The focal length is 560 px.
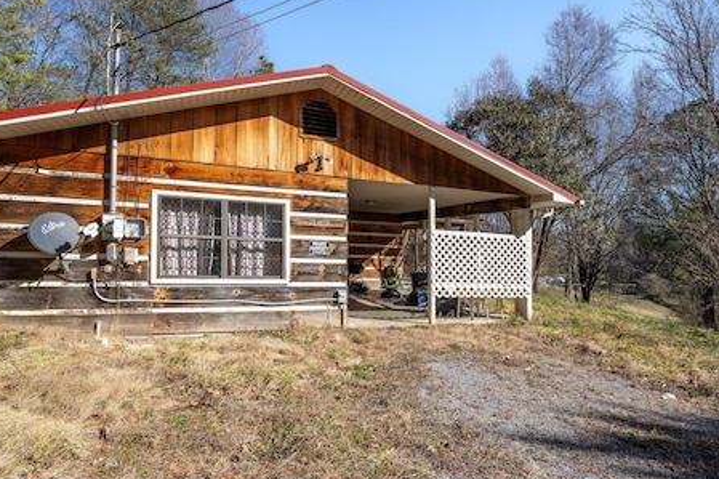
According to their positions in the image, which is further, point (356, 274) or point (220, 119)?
point (356, 274)

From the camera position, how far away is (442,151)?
33.0 ft

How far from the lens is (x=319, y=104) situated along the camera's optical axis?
8993 millimetres

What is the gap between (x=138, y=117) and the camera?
7.63 m

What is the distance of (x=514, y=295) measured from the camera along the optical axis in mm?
10829

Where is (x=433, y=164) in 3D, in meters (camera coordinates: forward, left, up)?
(9.96, -1.32, 1.35)

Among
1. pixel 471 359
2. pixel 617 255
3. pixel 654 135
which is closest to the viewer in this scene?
pixel 471 359

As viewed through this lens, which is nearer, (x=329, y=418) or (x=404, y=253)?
(x=329, y=418)

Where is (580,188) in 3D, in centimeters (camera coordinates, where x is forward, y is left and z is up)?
(2039, -806, 188)

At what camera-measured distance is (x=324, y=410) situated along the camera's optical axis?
5.08 m

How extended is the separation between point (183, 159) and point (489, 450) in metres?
5.68

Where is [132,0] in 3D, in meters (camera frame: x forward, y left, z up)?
(19.79, 8.13, 8.55)

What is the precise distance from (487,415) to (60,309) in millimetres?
5427

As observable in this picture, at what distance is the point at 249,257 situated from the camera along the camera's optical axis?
8470 millimetres

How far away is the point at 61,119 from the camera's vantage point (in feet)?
22.5

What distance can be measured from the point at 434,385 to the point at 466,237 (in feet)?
15.1

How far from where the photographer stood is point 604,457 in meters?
4.29

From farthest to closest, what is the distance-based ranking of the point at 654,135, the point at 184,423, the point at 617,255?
the point at 617,255
the point at 654,135
the point at 184,423

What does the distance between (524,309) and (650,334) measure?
2.42 metres

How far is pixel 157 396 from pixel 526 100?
19.0 metres

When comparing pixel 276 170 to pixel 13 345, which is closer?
pixel 13 345

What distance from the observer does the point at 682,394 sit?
6498 millimetres

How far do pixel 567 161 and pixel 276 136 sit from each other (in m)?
14.7
